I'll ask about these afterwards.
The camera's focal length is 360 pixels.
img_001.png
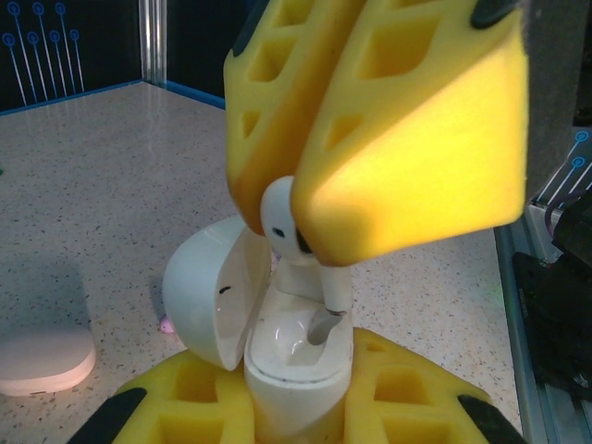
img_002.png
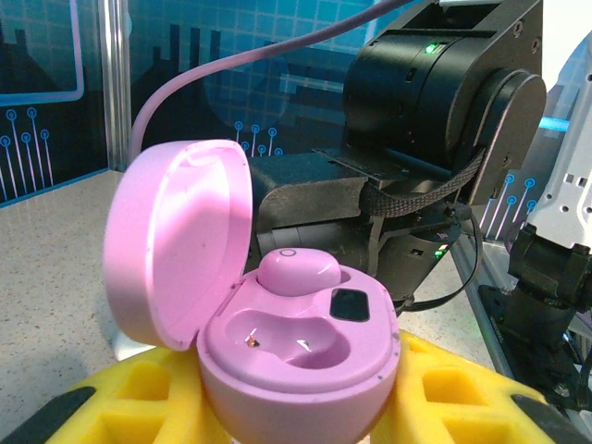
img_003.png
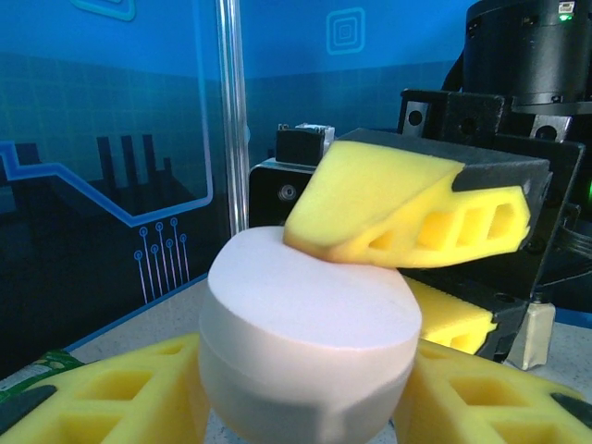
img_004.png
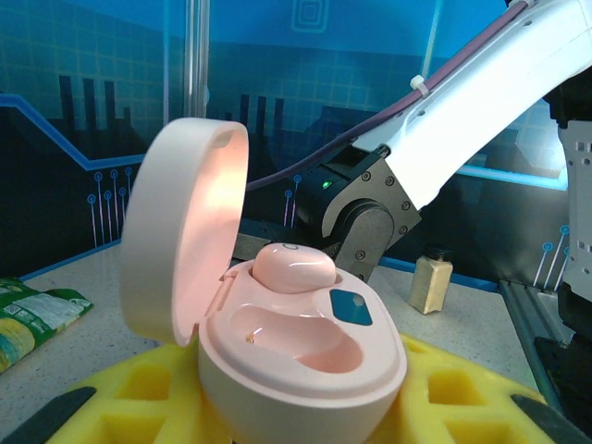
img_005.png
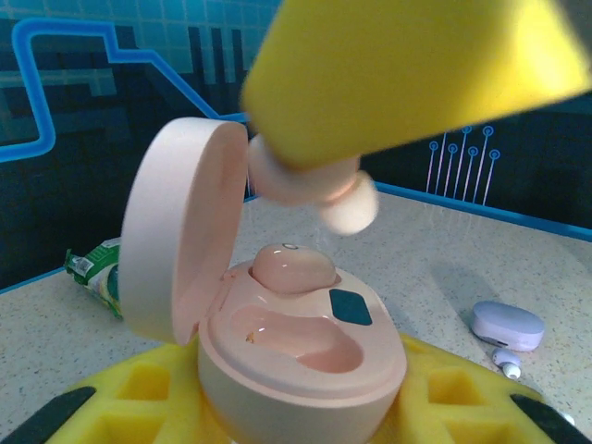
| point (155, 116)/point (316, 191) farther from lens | point (155, 116) |
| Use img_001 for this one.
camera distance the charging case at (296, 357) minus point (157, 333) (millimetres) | -217 |
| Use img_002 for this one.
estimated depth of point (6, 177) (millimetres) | 584 |
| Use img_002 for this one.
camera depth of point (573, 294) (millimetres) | 352 |
